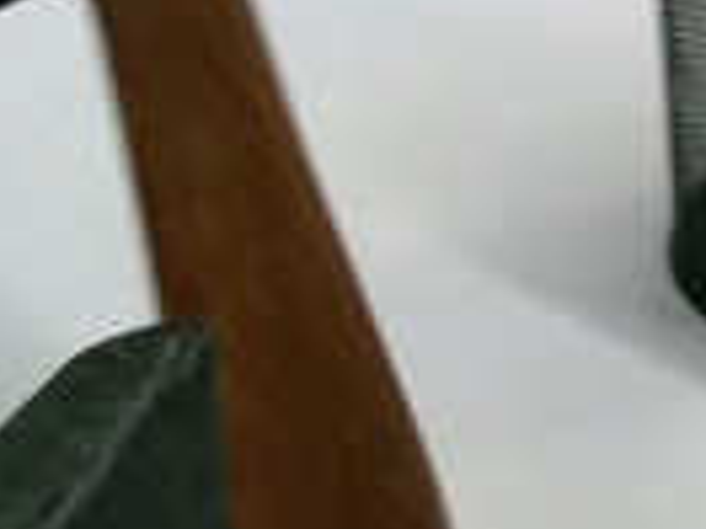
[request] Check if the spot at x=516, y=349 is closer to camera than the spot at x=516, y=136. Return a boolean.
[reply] True
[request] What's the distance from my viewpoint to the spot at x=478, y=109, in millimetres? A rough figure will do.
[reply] Looks like 390mm.
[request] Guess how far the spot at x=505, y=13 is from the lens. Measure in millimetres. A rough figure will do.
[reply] Around 442mm.
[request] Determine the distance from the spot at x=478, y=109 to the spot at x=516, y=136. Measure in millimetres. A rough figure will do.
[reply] approx 24mm
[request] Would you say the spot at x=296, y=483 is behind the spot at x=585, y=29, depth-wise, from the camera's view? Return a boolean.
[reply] False
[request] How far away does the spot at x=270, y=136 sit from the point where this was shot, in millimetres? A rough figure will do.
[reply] Around 127mm.
